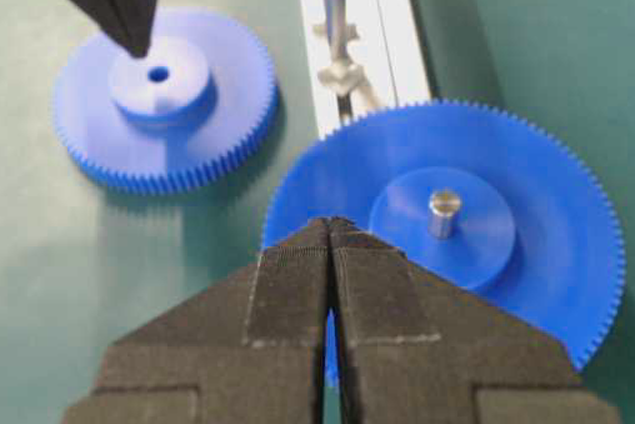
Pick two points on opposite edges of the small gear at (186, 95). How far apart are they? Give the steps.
Physical size ≈ 12.1 cm
Endpoints: (62, 143), (271, 63)
Size in pixels = √((271 - 62)² + (143 - 63)²) = 224 px
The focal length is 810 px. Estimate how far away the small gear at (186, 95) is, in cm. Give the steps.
Distance from the camera = focal length × physical size / size in pixels = 810 × 12.1 / 224 = 43.8 cm
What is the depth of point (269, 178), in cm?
43.7
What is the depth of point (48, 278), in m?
0.414
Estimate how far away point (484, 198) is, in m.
0.344
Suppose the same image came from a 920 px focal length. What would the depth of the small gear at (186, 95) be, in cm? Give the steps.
Distance from the camera = focal length × physical size / size in pixels = 920 × 12.1 / 224 = 49.7 cm
